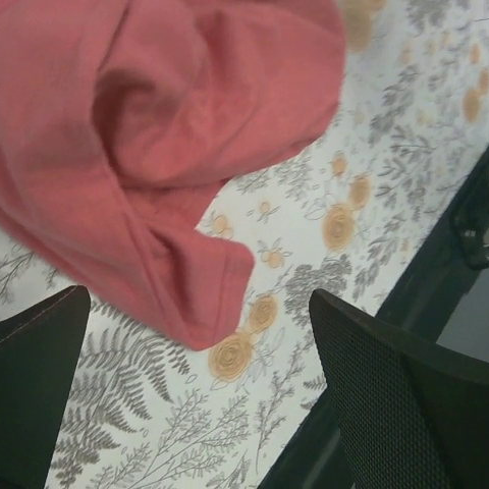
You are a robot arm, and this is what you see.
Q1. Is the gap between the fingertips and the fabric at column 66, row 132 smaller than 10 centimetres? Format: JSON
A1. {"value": true}

